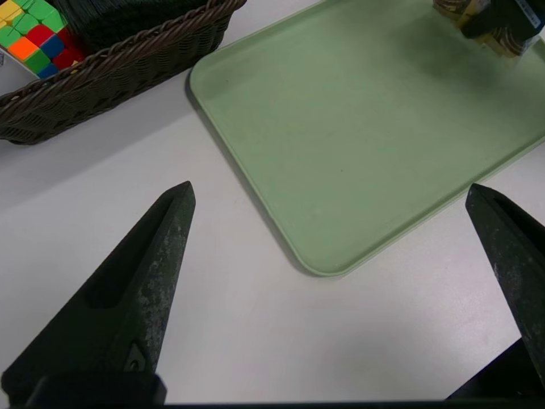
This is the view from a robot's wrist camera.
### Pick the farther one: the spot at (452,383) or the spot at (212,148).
spot at (212,148)

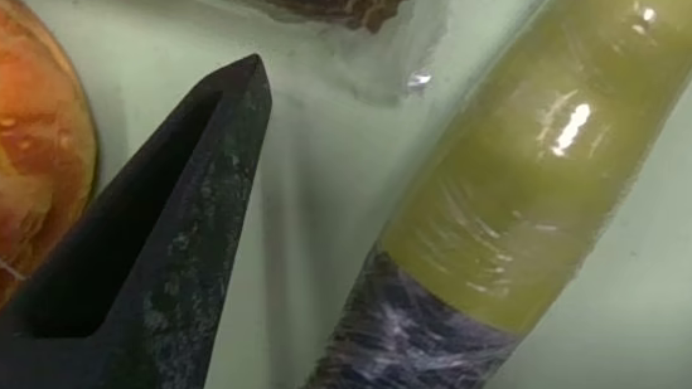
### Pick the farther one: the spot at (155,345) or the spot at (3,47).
spot at (3,47)

